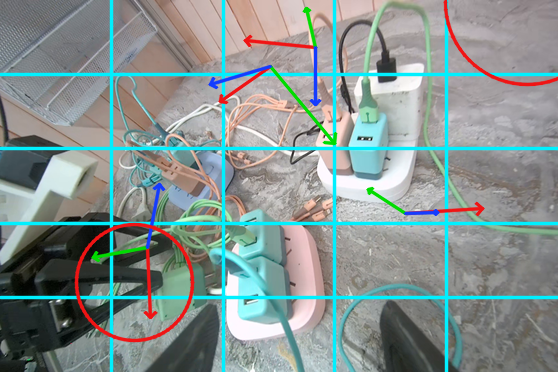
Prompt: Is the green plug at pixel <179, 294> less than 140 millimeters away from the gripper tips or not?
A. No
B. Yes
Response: A

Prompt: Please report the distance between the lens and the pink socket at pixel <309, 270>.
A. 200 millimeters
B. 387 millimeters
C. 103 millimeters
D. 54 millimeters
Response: A

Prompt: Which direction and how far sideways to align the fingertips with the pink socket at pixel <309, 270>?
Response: 16 millimeters to the right

